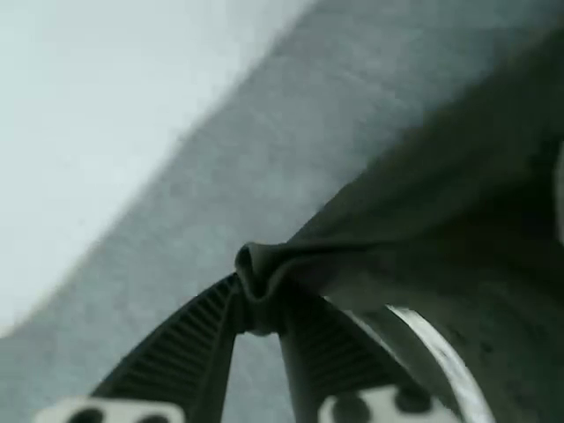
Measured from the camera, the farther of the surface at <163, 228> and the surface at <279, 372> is the surface at <163, 228>.
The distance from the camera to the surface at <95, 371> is 36.7cm.
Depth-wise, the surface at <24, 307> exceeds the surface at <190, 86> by 9.8cm.
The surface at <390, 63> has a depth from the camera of 25.7cm.
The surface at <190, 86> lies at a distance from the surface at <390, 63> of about 15.7cm.
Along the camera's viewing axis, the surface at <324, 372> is 8.8cm out.
